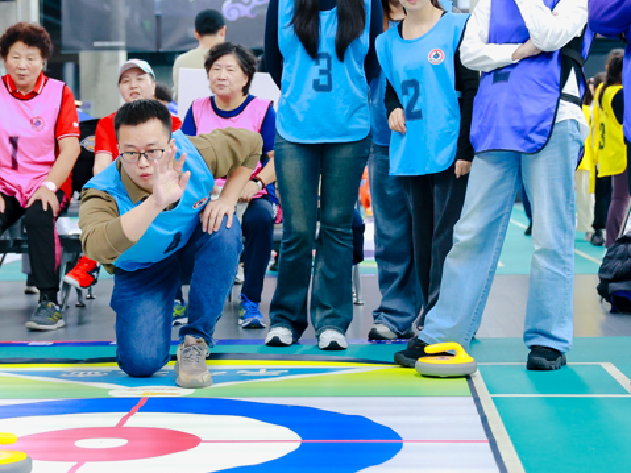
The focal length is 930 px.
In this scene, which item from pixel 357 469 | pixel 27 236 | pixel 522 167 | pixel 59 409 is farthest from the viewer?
pixel 27 236

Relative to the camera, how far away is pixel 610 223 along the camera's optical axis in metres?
7.67

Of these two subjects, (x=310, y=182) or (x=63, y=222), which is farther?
(x=63, y=222)

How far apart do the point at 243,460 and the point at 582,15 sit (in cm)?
194

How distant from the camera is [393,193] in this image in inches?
164

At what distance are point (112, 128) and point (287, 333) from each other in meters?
1.45

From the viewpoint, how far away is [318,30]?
12.5 ft

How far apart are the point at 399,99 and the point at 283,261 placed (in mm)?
832

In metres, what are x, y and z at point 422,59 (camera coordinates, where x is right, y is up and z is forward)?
(0.43, 0.71, 3.76)

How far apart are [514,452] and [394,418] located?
0.43m

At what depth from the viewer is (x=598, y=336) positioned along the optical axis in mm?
4332

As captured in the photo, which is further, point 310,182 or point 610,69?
point 610,69

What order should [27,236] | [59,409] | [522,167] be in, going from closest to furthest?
[59,409], [522,167], [27,236]

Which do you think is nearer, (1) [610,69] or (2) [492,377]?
(2) [492,377]

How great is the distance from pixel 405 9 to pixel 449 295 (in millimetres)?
1251

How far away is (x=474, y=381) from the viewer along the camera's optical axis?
11.0ft

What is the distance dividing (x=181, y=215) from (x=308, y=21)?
1.06 m

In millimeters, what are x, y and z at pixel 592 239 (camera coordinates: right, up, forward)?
(2567, -15, 8970)

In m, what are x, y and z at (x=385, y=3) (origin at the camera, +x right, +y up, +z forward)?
(0.32, 1.07, 4.26)

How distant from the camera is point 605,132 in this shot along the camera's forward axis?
7.81 metres

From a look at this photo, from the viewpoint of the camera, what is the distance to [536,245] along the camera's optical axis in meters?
3.51

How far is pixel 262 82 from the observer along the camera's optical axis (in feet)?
21.7

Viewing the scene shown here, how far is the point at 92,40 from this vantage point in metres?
12.5
